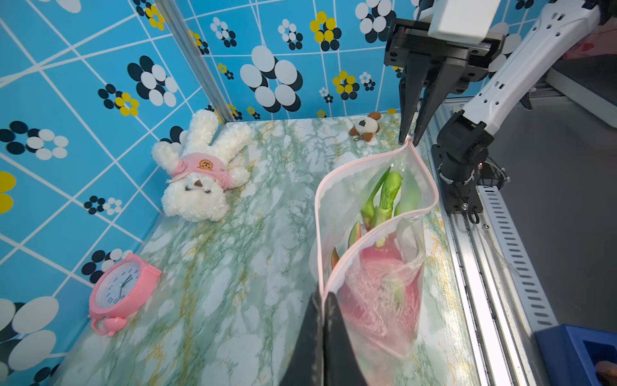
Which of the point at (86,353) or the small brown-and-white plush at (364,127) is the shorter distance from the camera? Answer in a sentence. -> When the point at (86,353) and the small brown-and-white plush at (364,127) are compared by distance to the camera, the closer is the point at (86,353).
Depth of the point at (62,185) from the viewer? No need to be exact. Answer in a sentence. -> In camera coordinates, the point at (62,185) has a depth of 17 inches.
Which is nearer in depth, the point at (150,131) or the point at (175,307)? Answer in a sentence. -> For the point at (150,131) versus the point at (175,307), closer to the camera is the point at (175,307).
